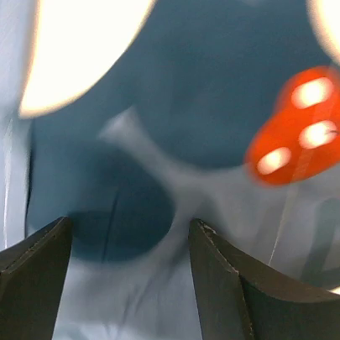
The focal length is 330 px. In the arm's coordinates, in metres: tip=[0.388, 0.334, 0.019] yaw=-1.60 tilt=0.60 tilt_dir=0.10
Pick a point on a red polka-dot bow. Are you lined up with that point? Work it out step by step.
Red polka-dot bow: pixel (323, 144)
Where the gripper would land if lowered straight down: (129, 226)
Offset right in the picture ≈ 0.078 m
Offset up in the picture ≈ 0.038 m
Picture right, in the arm's axes = (cos(yaw), sin(yaw)) = (cos(-1.60), sin(-1.60)) = (-0.029, -1.000)
Picture up, in the arm's axes = (-sin(yaw), cos(yaw)) = (1.000, -0.029)
Move = offset right × picture right + offset up × picture up = 0.078 × (-0.029, -1.000) + 0.038 × (1.000, -0.029) = (0.036, -0.079) m
Target = tip + move = (0.388, 0.334) + (0.036, -0.079) = (0.424, 0.255) m
Distance to move = √(0.036² + (-0.079)²) = 0.087 m
Lined up (within 0.02 m)? 0.087 ≥ 0.02, so no
